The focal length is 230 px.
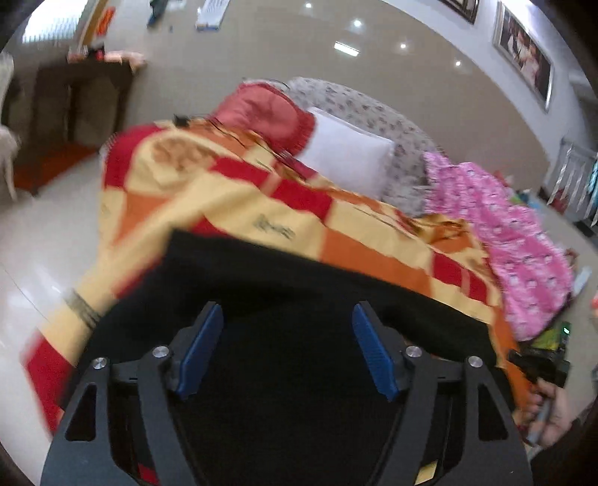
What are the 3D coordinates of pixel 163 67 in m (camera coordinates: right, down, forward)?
(-0.820, -1.182, 1.022)

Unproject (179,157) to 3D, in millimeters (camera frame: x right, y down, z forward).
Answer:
(-244, -197, 455)

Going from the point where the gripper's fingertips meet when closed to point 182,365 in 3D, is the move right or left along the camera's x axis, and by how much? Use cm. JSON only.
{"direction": "left", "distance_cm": 3.5}

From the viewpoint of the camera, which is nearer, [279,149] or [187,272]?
[187,272]

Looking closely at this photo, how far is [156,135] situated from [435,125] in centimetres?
143.9

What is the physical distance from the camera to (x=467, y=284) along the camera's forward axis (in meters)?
0.403

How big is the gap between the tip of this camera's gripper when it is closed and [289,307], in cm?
7.9

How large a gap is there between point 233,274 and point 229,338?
0.191 ft

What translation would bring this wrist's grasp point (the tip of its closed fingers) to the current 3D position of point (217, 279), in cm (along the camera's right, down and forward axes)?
(-6.1, -0.4, 6.4)

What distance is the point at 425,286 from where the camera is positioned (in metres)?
0.351

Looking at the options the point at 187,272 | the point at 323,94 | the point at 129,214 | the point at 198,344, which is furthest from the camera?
the point at 323,94

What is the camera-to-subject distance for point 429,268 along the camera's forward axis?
383mm

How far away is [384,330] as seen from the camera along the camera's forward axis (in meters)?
0.085

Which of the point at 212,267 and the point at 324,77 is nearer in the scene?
the point at 212,267

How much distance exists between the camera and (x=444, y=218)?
2.508 ft

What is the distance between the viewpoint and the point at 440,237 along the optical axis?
0.744 m

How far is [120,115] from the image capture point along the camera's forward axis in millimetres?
1172

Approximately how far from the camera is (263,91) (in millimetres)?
795

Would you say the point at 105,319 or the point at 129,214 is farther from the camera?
the point at 129,214

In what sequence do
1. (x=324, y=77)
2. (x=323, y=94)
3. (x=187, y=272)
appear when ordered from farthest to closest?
(x=324, y=77) > (x=323, y=94) > (x=187, y=272)

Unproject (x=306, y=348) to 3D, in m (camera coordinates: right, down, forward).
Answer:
(0.016, 0.088, 0.180)

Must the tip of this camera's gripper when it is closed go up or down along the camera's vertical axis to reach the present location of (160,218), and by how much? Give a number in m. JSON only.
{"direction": "up", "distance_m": 0.067}

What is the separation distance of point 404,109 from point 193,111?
1273 millimetres

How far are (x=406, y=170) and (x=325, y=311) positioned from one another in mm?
1010

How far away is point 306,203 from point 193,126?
1.894 ft

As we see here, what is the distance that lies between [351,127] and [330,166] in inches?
8.90

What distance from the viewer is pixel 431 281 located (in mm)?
371
